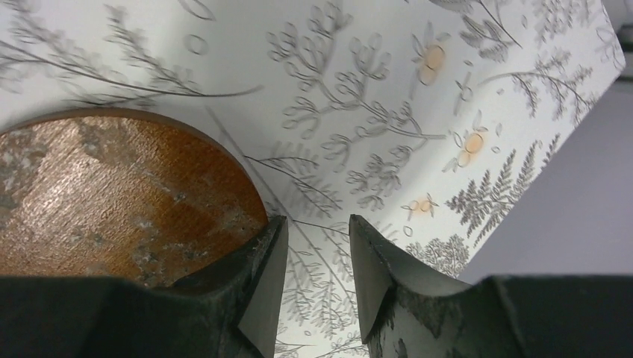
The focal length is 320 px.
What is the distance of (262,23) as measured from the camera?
11.4 centimetres

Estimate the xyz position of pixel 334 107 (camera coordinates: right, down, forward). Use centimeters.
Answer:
(0.6, -3.2, 13.8)

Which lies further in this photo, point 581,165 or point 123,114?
point 581,165

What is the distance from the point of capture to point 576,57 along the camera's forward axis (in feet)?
0.60

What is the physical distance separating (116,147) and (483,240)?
8.60 inches

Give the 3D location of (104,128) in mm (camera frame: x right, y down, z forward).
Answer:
(-68, -17, 101)

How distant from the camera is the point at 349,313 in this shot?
0.20 metres

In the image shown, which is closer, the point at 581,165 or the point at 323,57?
the point at 323,57

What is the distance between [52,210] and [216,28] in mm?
80

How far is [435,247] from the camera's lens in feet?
0.67

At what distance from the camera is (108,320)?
3.2 centimetres

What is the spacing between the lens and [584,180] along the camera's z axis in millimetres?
222

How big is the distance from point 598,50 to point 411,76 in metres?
0.13

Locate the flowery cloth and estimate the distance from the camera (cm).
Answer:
(358, 89), 13.9 cm

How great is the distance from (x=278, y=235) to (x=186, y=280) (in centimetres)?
4.7

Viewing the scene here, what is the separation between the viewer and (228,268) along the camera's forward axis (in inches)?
3.32

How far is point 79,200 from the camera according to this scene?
10.4 cm

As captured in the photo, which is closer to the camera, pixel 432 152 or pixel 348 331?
pixel 432 152
